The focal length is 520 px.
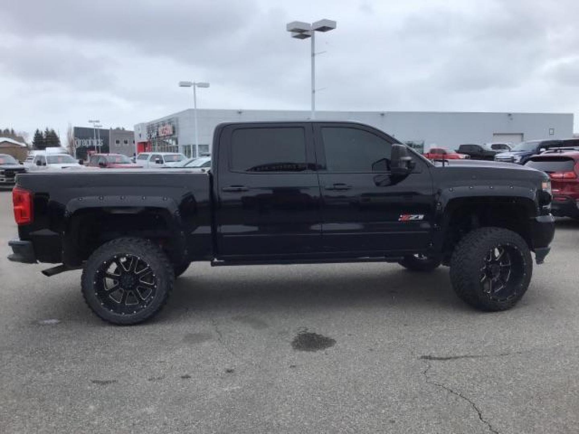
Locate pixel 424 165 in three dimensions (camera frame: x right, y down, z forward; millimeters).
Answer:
(1379, -528, 5301)

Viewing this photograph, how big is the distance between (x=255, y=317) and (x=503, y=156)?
19.5 m

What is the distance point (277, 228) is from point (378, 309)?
1.43 m

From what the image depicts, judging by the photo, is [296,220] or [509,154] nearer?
[296,220]

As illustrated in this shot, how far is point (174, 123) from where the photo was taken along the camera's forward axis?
2026 inches

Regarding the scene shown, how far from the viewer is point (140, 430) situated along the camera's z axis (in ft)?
10.3

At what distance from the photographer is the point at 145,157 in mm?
34375

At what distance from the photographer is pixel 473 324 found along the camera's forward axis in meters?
4.98

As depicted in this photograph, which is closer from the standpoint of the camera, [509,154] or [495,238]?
[495,238]

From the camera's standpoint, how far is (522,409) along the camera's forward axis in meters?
3.32

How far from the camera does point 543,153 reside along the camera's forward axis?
1145 centimetres

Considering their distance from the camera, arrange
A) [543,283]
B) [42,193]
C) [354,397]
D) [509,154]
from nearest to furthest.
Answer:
[354,397] → [42,193] → [543,283] → [509,154]

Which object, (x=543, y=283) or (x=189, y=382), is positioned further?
(x=543, y=283)

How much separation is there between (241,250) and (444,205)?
2.10 m

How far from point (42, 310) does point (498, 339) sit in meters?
4.61

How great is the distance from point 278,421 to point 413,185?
2906 millimetres

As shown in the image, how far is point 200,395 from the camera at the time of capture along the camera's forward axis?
3590 mm

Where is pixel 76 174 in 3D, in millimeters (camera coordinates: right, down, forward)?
(-2035, -409, 4949)

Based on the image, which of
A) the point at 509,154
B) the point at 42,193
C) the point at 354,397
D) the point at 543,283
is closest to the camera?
the point at 354,397

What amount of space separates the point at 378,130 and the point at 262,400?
10.1ft

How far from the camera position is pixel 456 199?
5262 mm

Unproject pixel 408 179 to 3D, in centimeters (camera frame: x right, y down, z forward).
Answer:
(121, -39, 527)

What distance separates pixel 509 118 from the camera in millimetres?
53562
